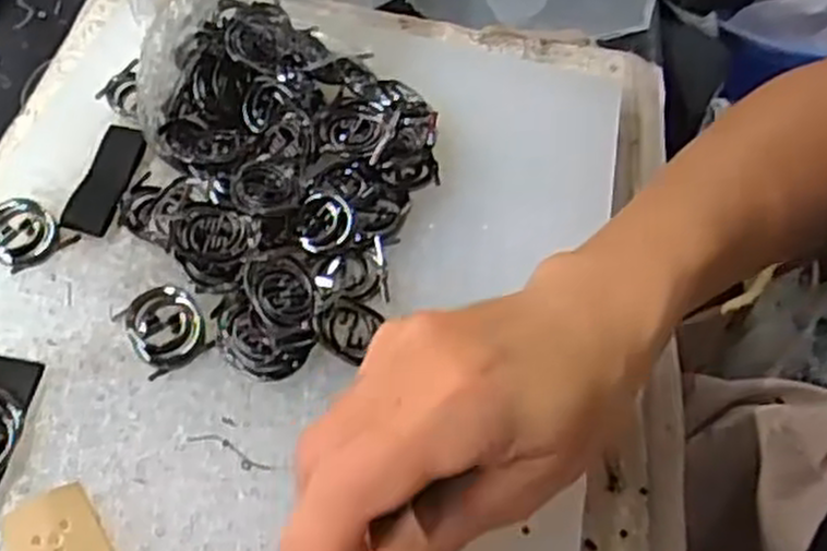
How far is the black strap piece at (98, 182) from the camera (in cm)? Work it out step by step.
Edges: (131, 128), (78, 235)
Physical size ~ 5.0 cm
Size in the image = sqrt((131 - 78)**2 + (235 - 128)**2) = 119 px
Focal length ~ 880 px
Distance = focal length * physical size / size in the image = 880 * 5.0 / 119 = 37.0 cm
